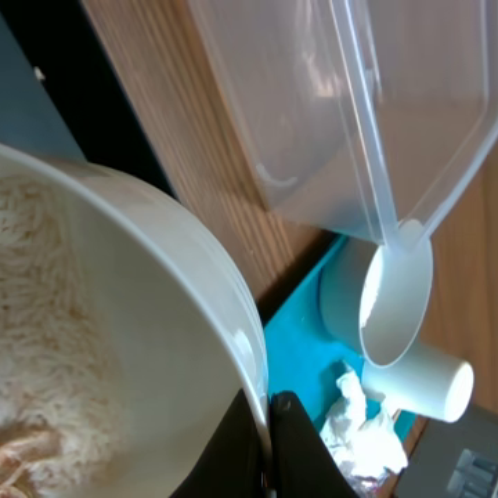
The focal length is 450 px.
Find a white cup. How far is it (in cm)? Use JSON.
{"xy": [426, 385], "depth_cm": 39.8}
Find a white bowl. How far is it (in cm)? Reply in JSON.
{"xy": [174, 306], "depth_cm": 9.7}
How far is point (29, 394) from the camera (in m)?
0.105
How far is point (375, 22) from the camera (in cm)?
33.8
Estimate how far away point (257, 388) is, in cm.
8.2
